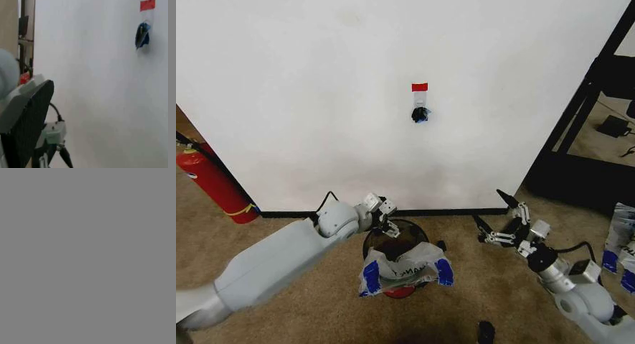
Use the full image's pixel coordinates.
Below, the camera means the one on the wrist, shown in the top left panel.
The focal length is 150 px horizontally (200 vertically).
Need depth of point [94, 100] from the camera. Measure in centimeters. Roughly is fine. Use a full sentence.
From where the picture was taken, point [94, 100] is about 63 cm away.
From the camera, how far is the wall at [105, 108]? Measure in centimeters. Roughly is fine. Tell me briefly.
The wall at [105, 108] sits 59 cm from the camera.
Say how far point [25, 1] is from the wall at [105, 108]. Measure in centimeters. Roughly is fine. Use a full sentence.
Measured in 3D, the distance from point [25, 1] to the wall at [105, 108] is 423 cm.
how far away is point [127, 38] from the camera in this shot
Measure in centimeters. Roughly is fine. Tell me briefly.
The z-distance from the camera to point [127, 38] is 51 cm.
